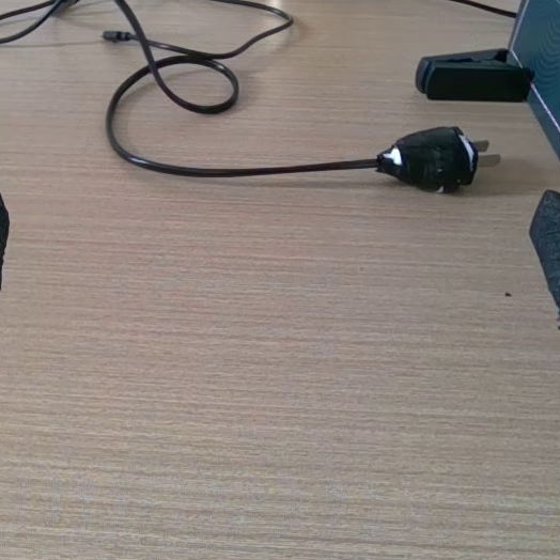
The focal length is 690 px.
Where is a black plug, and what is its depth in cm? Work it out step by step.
Position in the image: (434, 159)
Edge pixels: (438, 127), (438, 191)
Apparent span = 191 - 127 = 64 px
Real span ≈ 2.9 cm
Depth = focal length * real span / apparent span = 690 * 2.9 / 64 = 31.3 cm
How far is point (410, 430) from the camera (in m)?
0.217
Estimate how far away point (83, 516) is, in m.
0.196
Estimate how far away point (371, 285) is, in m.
0.269
